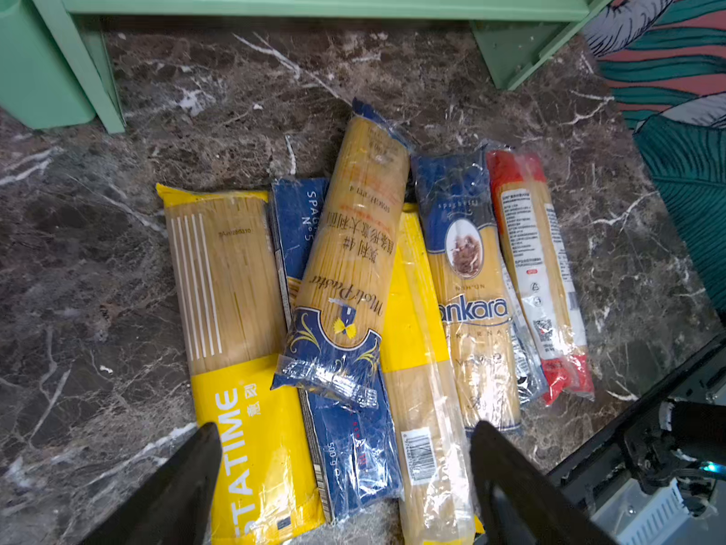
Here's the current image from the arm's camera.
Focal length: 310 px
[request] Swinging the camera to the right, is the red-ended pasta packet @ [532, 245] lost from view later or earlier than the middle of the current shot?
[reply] later
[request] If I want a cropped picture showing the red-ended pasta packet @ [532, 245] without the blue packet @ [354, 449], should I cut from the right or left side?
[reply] left
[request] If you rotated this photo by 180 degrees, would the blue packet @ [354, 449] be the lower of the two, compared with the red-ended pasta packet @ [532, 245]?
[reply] no
